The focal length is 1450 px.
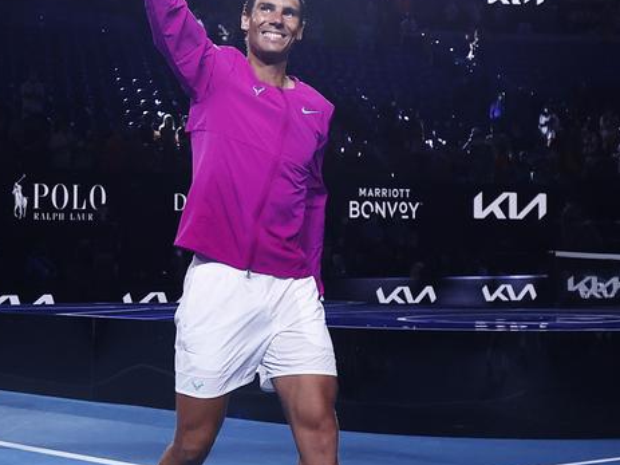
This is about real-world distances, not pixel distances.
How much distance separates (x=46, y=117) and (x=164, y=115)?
2.30m

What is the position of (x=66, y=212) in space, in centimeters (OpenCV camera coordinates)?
(-300, -24, 1768)

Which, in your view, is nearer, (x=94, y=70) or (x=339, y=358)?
(x=339, y=358)

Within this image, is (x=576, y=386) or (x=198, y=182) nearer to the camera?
(x=198, y=182)

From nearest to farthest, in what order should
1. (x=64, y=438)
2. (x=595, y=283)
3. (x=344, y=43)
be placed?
(x=64, y=438) < (x=595, y=283) < (x=344, y=43)

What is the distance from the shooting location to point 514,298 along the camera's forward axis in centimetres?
1986

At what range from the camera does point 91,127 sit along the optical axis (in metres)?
20.8

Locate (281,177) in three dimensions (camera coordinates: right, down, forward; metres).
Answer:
(-0.09, -0.17, 4.43)

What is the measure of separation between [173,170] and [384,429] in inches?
382

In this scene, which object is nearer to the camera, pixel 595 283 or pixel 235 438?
pixel 235 438

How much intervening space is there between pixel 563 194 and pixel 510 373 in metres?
13.4

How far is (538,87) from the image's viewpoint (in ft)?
99.3

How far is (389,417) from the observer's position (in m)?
9.26

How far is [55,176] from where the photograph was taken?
17.6 m

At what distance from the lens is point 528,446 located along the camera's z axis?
8766 millimetres

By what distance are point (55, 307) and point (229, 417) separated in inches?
112

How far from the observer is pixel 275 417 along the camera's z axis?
9638 millimetres

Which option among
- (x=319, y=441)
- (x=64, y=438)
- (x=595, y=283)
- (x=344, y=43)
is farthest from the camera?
(x=344, y=43)

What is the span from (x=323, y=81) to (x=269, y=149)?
21662mm

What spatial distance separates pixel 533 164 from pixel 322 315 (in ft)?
64.6

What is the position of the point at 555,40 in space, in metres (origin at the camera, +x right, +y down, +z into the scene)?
(5.31, -4.16, 31.58)

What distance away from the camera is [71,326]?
10.7 m

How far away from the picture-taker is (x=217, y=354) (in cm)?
439
